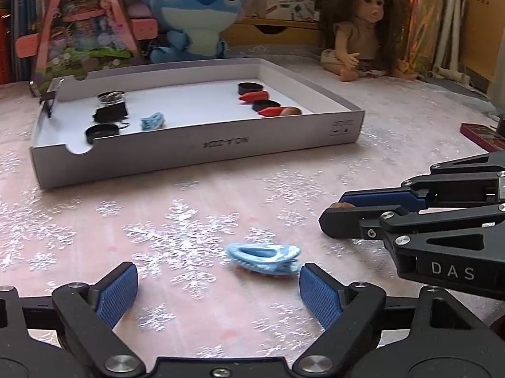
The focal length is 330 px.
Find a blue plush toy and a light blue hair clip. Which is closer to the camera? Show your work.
Blue plush toy: at (194, 1), depth ~ 44.4 cm
Light blue hair clip: at (268, 260), depth ~ 16.6 cm
Depths: 16.6 < 44.4
Answer: light blue hair clip
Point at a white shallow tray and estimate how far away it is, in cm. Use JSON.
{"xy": [206, 128], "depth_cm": 24.8}
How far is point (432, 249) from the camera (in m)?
0.11
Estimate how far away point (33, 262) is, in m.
0.17
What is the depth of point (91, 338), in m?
0.07
